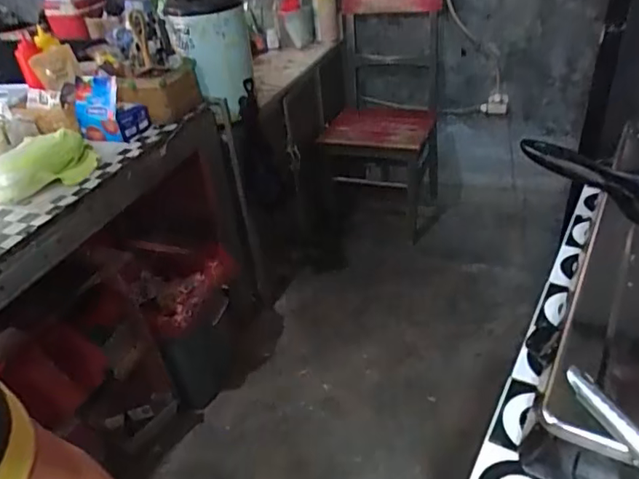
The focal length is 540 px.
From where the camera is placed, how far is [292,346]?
1965 millimetres

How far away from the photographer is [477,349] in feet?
5.971

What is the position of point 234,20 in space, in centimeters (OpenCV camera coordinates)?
(-23.4, -60.4, 148.1)

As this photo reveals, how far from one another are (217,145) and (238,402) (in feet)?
2.744

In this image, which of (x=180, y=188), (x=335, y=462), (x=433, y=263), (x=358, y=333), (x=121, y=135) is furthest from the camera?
(x=433, y=263)

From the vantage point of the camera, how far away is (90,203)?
4.014 feet

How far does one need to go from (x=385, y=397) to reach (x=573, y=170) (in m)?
1.275

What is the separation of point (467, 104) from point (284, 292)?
4.004 feet

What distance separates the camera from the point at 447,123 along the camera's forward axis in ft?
8.670

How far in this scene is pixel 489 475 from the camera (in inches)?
22.73

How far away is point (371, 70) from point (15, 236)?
1.939m

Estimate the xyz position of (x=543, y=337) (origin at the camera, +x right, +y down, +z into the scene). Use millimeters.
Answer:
(255, 112, 623)

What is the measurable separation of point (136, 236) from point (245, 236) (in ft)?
1.247

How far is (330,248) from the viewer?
240.1cm

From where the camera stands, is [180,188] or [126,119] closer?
[126,119]

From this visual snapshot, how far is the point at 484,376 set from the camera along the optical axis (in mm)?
1707

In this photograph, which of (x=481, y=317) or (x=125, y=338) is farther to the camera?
(x=481, y=317)

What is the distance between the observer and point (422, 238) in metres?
2.480

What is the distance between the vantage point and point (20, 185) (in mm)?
1175

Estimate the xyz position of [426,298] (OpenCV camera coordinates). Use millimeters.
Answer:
(429, 235, 2189)

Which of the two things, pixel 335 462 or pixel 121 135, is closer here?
pixel 121 135

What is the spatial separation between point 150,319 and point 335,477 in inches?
26.81

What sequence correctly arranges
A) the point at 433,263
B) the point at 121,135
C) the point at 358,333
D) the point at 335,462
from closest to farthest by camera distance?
the point at 121,135
the point at 335,462
the point at 358,333
the point at 433,263
